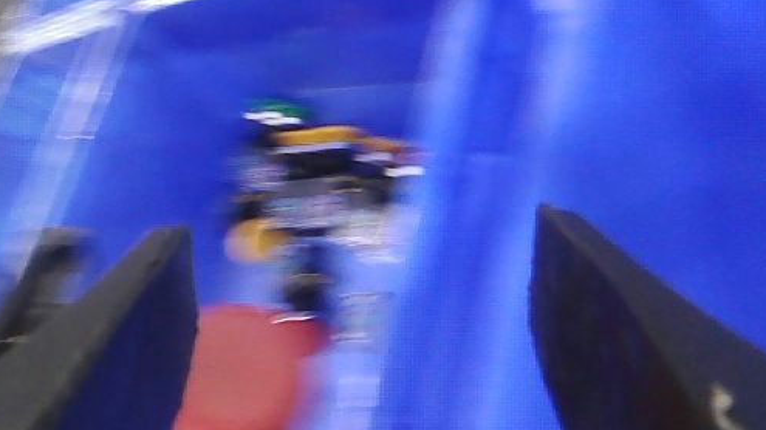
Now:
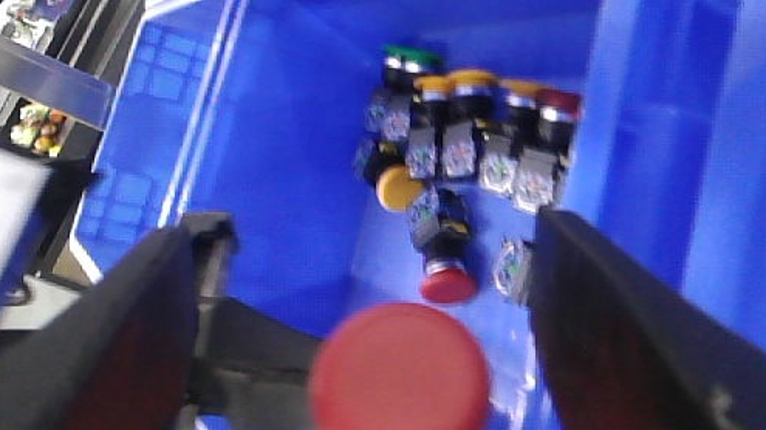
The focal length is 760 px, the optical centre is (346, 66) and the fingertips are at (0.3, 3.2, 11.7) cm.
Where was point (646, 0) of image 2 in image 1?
[472, 63]
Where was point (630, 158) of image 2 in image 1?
[456, 199]
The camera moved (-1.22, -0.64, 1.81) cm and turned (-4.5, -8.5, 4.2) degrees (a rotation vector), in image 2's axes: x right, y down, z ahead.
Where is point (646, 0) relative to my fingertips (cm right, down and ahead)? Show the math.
In image 1: (472, 63)
Lens distortion: small
Without the rotation = (472, 63) rotated by (4.5, 8.5, -4.2) degrees = (590, -12)
Disparity in x = 590 − 646 = -56 px
Pixels from centre = 590 − 346 = 244 px
Depth = (focal length × move right − pixels from centre × move ahead) ÷ disparity = (760 × (-1.22) − 244 × 1.81) ÷ (-56) = (-927.2 − 441.64) ÷ (-56) = -1368.84 ÷ (-56) = 24.4 cm
Right of the camera = (x − centre x) × depth ÷ focal length = (646 − 346) × 24.4 ÷ 760 = 9.6 cm
Down from the camera = (y − centre y) × depth ÷ focal length = (0 − 66) × 24.4 ÷ 760 = -2.1 cm
From the fingertips = (right, down, depth) − fingertips = (9.6, -2.1, 24.4) − (0.3, 3.2, 11.7) = (9.3, -5.3, 12.7) cm
Between the fingers? no
